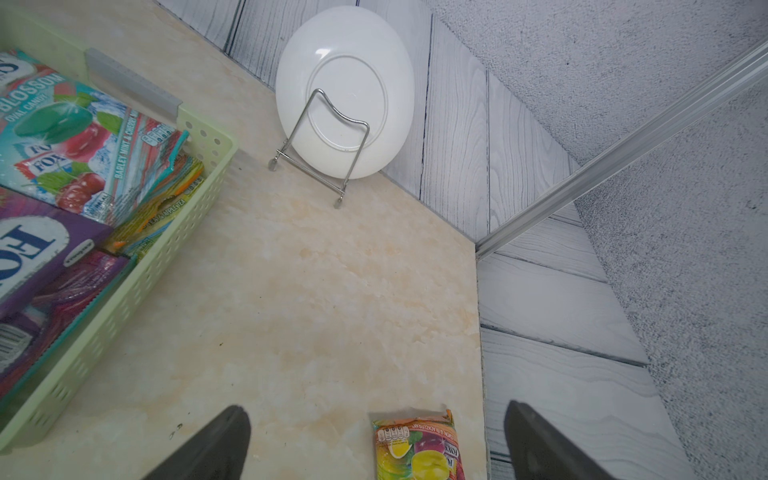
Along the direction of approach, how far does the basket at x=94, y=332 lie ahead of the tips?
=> 68 mm.
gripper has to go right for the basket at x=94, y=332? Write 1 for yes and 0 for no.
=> 0
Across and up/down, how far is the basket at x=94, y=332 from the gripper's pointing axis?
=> Left: 182 mm, down: 28 mm.
